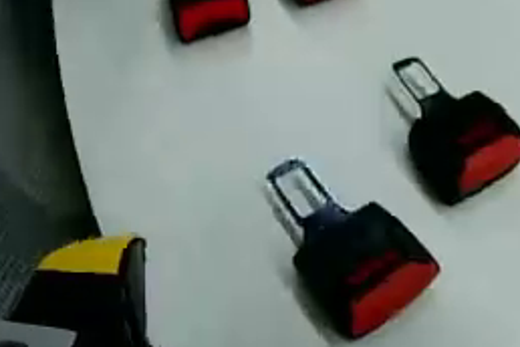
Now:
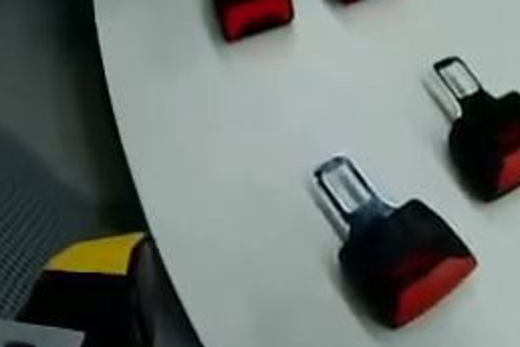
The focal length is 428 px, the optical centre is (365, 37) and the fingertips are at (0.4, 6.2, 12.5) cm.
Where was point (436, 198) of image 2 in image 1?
[395, 202]
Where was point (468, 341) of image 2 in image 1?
out of view
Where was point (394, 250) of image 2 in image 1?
[352, 256]
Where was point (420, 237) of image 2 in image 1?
[379, 242]
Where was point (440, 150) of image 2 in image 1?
[399, 152]
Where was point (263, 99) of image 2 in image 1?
[217, 101]
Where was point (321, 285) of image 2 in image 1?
[277, 293]
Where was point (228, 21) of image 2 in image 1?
[183, 22]
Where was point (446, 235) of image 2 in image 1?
[406, 239]
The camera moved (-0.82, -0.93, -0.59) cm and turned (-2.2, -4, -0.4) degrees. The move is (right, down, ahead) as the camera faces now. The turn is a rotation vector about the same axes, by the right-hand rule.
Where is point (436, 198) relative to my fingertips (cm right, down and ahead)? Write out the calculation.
Same point in image 1: (395, 202)
Lens distortion: too large to triangulate
Estimated depth ≈ 21.7 cm
Right of the camera ≈ 3.8 cm
Down from the camera ≈ 8.7 cm
From the fingertips = (right, down, depth) - fingertips = (3.8, 8.7, 21.7) - (0.4, 6.2, 12.5) = (3.4, 2.5, 9.2) cm
Would closing now pinch that exact spot? no
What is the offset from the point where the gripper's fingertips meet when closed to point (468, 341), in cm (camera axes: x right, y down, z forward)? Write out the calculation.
Same point in image 1: out of view, so can't triangulate
Estimated depth ≈ 16.4 cm
Right of the camera ≈ 5.0 cm
Down from the camera ≈ 14.7 cm
From the fingertips = (right, down, depth) - fingertips = (5.0, 14.7, 16.4) - (0.4, 6.2, 12.5) = (4.6, 8.5, 3.9) cm
Would closing now pinch that exact spot? no
